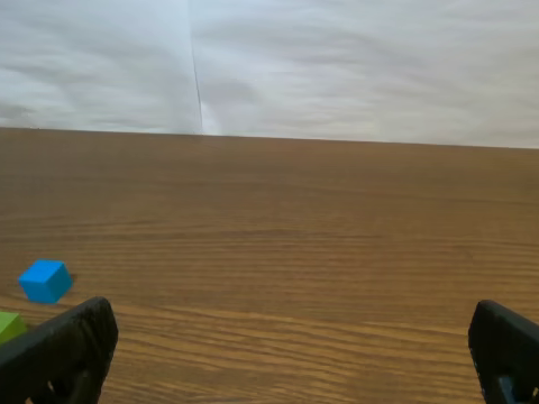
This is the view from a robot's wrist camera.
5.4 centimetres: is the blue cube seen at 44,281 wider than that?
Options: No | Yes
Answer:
No
